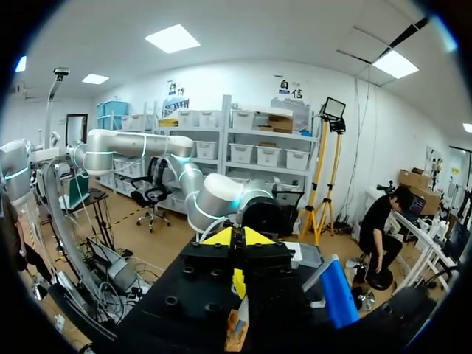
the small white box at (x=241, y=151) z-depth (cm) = 186.3
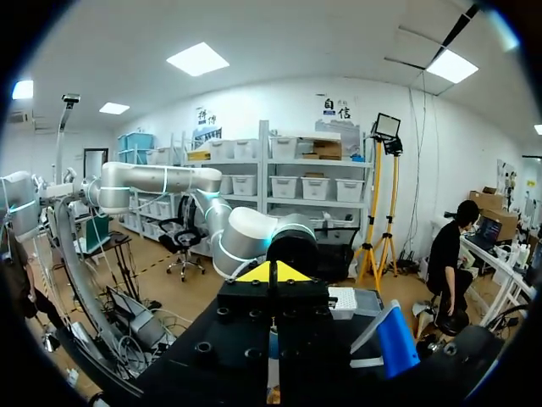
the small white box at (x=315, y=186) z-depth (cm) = 177.8
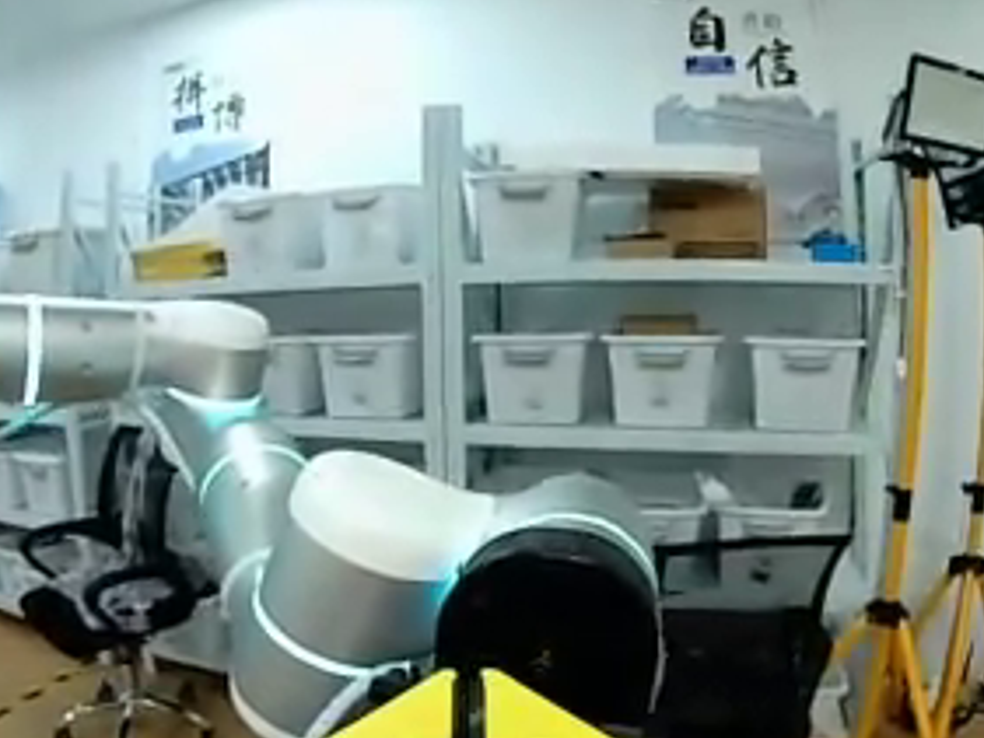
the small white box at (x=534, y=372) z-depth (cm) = 184.7
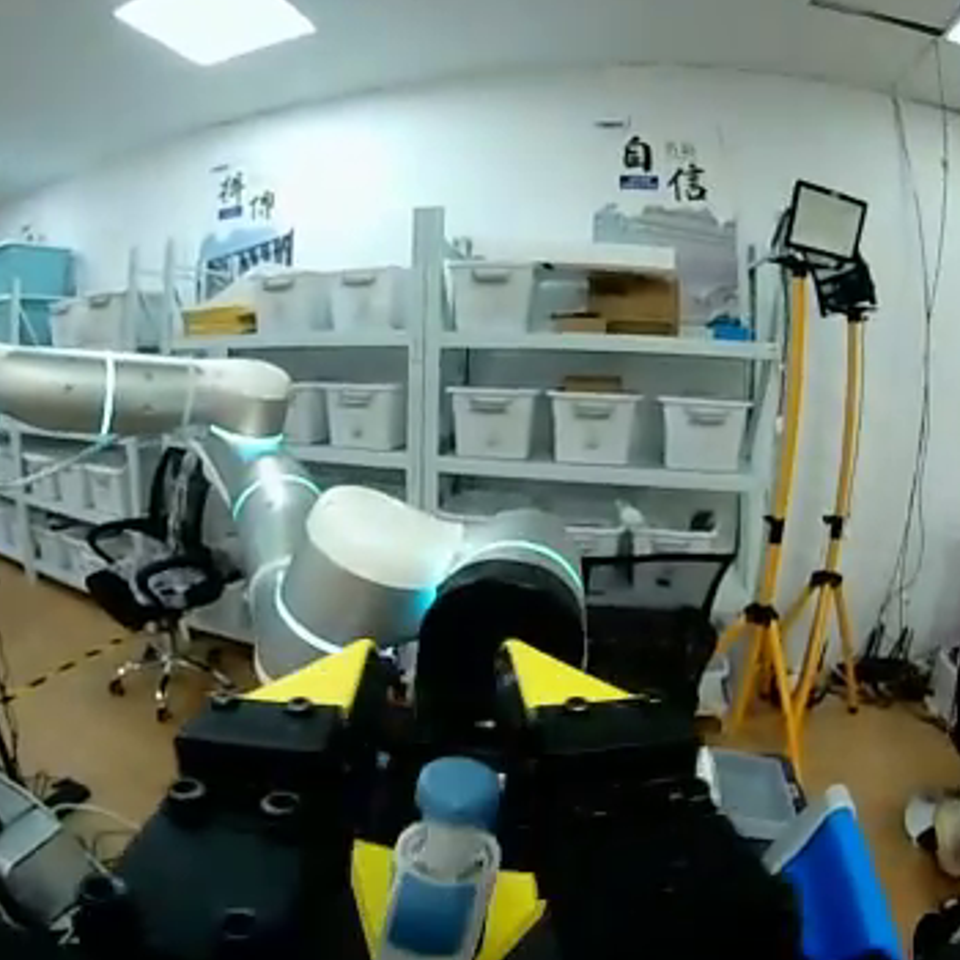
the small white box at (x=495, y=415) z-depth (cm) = 185.2
